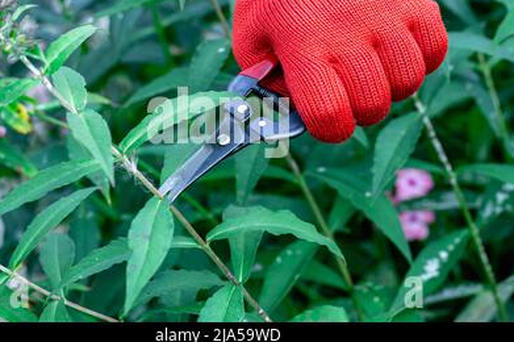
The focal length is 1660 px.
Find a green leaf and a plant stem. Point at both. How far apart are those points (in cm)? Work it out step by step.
Green leaf: pixel (272, 228), depth ≈ 86.7 cm
Plant stem: pixel (154, 192), depth ≈ 83.8 cm
Offset in the image plane ≈ 6.4 cm
Depth offset = 86.7 − 83.8 = 2.9 cm
Total distance = √(offset in the image plane² + depth offset²) = √(6.4² + 2.9²) = 7.0 cm
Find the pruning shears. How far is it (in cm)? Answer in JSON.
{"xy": [238, 129], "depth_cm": 86.8}
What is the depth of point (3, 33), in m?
0.883
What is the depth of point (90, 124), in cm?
81.3
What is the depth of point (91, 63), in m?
1.240
